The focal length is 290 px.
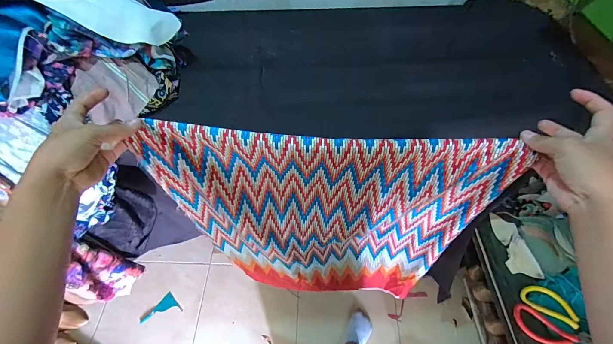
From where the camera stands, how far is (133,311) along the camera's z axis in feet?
4.02

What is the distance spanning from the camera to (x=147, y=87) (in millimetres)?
612

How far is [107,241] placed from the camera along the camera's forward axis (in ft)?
2.42

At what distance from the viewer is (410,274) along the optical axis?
669 millimetres

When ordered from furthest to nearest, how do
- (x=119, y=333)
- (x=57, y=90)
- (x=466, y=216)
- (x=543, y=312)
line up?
(x=119, y=333), (x=543, y=312), (x=57, y=90), (x=466, y=216)

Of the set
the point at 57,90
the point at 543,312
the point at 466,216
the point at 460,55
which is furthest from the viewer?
the point at 460,55

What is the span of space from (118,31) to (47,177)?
0.45 m

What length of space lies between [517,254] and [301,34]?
772mm

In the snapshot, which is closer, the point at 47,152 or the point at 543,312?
the point at 47,152

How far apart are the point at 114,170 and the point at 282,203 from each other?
374mm

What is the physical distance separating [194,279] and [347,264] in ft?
2.90

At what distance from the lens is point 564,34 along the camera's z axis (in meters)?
0.74

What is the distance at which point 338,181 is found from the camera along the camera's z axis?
422 millimetres

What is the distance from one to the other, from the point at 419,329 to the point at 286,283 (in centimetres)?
72.2

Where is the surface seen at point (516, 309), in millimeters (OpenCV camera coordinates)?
(447, 292, 628)

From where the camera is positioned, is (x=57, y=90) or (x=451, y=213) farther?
(x=57, y=90)

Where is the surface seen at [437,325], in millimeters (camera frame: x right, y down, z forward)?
(520, 612, 1172)

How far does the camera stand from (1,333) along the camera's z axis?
0.24m

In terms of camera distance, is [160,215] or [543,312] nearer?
[543,312]

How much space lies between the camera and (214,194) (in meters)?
0.44

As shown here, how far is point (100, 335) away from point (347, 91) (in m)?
1.34

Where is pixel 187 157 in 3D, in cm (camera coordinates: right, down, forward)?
(-15.8, -2.0, 39.2)

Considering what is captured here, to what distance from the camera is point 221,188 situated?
1.430 ft
